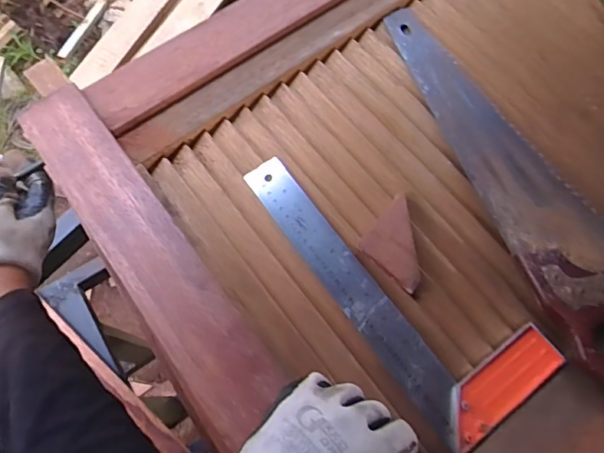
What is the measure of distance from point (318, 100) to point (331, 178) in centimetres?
9.6

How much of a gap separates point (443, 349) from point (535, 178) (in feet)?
0.602

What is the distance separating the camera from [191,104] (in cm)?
47.1

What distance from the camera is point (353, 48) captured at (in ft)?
1.693

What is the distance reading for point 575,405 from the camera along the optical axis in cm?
37.9

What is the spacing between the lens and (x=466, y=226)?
0.439 meters

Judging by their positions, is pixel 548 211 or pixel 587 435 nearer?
pixel 587 435

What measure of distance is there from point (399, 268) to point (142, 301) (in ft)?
0.739

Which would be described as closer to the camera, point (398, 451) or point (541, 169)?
point (398, 451)

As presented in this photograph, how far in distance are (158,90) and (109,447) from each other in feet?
1.062

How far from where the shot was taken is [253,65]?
48.9 cm

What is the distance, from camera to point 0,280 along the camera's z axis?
38.4 centimetres

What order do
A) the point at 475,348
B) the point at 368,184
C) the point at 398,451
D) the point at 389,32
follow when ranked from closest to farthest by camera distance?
1. the point at 398,451
2. the point at 475,348
3. the point at 368,184
4. the point at 389,32

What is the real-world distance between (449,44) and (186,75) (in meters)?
0.309

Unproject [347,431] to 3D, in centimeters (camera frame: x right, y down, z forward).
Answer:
(2.9, 13.4, 31.5)

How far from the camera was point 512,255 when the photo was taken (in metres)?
0.418

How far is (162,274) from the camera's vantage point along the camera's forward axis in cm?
39.4

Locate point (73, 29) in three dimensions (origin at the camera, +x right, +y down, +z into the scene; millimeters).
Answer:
(-1108, -954, 2119)

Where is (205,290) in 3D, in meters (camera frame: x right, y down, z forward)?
(-0.082, 0.053, 0.389)

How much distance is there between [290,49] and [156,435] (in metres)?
0.629

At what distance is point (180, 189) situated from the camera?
455 millimetres

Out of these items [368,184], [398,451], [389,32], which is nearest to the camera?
[398,451]

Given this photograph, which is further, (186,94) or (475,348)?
(186,94)
